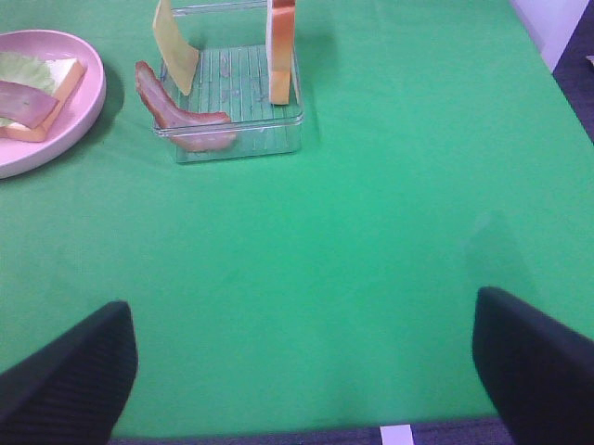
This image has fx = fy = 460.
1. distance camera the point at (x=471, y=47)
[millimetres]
525mm.
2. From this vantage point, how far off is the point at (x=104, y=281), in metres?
0.371m.
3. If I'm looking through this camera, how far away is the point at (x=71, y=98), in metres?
0.492m.
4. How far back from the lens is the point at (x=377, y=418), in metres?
0.306m.
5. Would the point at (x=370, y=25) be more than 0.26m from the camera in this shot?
Yes.
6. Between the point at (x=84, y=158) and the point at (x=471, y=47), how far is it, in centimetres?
42.7cm.
